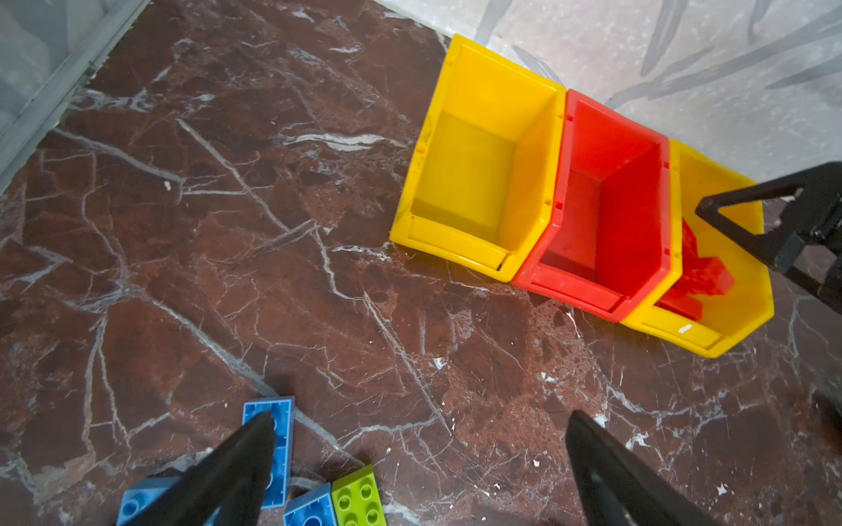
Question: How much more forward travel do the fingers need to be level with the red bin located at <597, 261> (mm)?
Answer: About 233 millimeters, forward only.

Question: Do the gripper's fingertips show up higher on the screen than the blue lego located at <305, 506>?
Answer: Yes.

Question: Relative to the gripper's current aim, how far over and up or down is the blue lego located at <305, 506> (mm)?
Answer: Move the gripper 79 millimeters to the left and 150 millimeters down.

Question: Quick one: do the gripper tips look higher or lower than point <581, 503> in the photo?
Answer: The gripper tips are higher in the photo.

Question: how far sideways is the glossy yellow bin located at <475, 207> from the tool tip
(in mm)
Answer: For the glossy yellow bin located at <475, 207>: 64 millimeters to the right.

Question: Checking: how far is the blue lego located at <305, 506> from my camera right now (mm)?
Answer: 208 millimeters, roughly.

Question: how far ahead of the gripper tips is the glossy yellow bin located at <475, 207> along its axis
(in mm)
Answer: 247 millimeters.

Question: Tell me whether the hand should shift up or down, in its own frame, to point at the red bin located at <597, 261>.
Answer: To aim directly at the red bin located at <597, 261>, the end effector must shift, in its own frame, down.

